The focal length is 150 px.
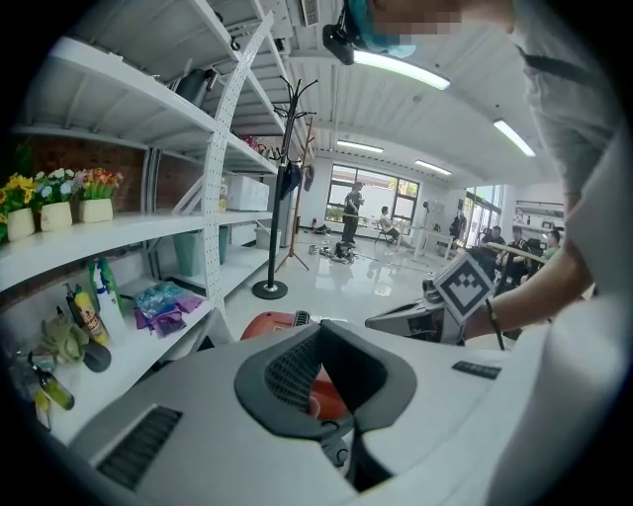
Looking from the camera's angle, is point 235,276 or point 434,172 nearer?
point 235,276

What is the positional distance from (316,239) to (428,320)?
3.502 metres

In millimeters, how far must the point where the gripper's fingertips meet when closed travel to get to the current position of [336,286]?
1396

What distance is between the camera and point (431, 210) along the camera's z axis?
4.549 meters

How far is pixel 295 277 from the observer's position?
152.5cm

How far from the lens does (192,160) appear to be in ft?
2.805

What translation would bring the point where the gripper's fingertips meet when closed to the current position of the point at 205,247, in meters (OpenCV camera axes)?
(-0.523, -0.082, 0.477)

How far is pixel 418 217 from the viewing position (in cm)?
469.4

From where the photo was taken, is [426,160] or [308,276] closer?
[308,276]

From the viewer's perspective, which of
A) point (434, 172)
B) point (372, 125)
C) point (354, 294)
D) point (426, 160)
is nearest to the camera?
point (354, 294)

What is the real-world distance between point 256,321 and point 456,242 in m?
7.313

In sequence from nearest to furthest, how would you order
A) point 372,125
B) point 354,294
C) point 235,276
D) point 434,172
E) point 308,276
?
point 235,276
point 354,294
point 308,276
point 372,125
point 434,172

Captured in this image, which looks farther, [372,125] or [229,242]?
[372,125]

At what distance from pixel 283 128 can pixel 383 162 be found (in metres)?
4.579

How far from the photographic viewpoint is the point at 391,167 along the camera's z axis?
14.440ft

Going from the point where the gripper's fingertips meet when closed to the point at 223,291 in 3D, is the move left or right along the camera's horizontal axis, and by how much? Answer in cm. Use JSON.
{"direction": "left", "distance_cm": 56.6}

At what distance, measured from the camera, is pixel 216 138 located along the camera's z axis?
474 millimetres

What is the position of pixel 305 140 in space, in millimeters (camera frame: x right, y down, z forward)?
(-330, -2911, 3281)

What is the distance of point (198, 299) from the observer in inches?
24.00

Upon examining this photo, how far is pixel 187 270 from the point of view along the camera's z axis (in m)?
0.782

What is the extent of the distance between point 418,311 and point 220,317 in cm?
44.3

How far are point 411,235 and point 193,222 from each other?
20.601 ft

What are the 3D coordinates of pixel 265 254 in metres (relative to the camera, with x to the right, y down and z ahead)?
(-0.546, 0.007, 1.501)

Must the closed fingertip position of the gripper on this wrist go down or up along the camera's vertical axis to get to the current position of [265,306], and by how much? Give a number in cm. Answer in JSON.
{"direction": "down", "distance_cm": 32.3}

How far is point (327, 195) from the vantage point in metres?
4.733

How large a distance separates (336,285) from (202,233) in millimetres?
1238

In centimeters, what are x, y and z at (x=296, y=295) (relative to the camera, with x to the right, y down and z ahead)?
(-18.1, 34.3, 120.4)
